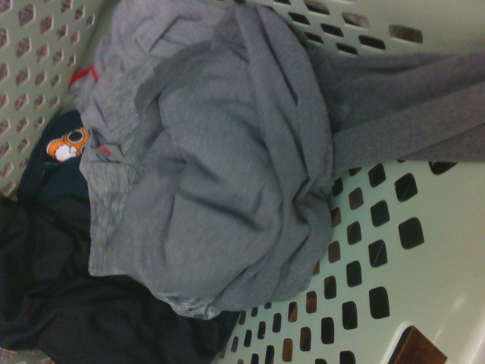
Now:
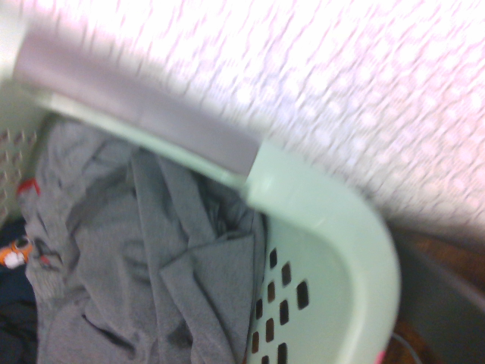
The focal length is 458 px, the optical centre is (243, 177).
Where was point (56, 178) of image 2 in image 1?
[118, 61]
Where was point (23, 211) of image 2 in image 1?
[76, 102]
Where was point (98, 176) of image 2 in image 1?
[168, 57]
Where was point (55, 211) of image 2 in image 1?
[115, 98]
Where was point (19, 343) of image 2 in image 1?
[69, 241]
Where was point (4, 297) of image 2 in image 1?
[54, 191]
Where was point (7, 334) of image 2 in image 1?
[57, 230]
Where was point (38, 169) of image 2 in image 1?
[96, 53]
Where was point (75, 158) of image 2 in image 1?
[142, 36]
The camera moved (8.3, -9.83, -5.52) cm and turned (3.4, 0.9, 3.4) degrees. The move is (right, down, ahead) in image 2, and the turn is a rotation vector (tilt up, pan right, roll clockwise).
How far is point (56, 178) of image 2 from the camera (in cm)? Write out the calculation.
Match in image 1: (118, 61)
Lens distortion: small
Without the rotation = (118, 61) rotated by (-3.4, -0.9, -3.4) degrees = (106, 97)
Disparity in y = 97 - 178 = -81 px
Pixels from centre = 97 - 177 = -80 px
Depth = (focal length * move down - pixels from centre * move ahead) / disparity = (458 * (-9.83) - (-80) * (-5.52)) / (-81) = (-4502.14 - 441.6) / (-81) = -4943.74 / (-81) = 61.0 cm
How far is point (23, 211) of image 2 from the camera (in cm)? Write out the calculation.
Match in image 1: (76, 102)
Lens distortion: small
Without the rotation = (76, 102) rotated by (-3.4, -0.9, -3.4) degrees = (66, 139)
Disparity in y = 139 - 211 = -72 px
Pixels from centre = 139 - 177 = -38 px
Depth = (focal length * move down - pixels from centre * move ahead) / disparity = (458 * (-9.83) - (-38) * (-5.52)) / (-72) = (-4502.14 - 209.76) / (-72) = -4711.9 / (-72) = 65.4 cm
